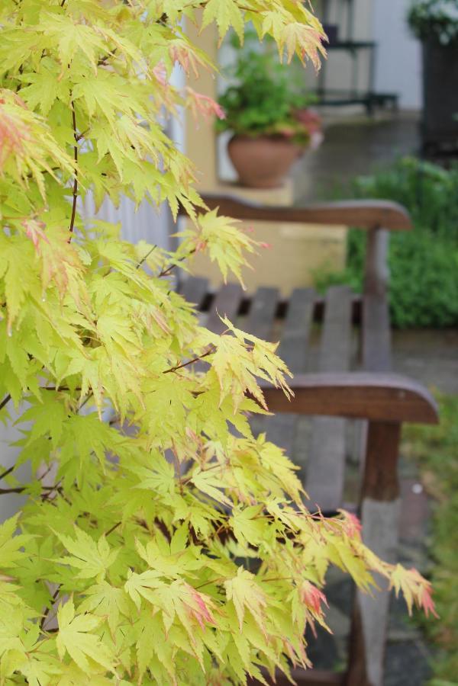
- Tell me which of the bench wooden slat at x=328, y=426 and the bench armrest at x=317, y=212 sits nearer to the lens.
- the bench wooden slat
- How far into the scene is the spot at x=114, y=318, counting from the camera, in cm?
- about 235.6 cm
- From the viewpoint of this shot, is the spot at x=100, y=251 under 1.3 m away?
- no
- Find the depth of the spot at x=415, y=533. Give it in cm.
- about 376.1 cm
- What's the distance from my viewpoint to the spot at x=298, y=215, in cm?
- about 387.7 cm
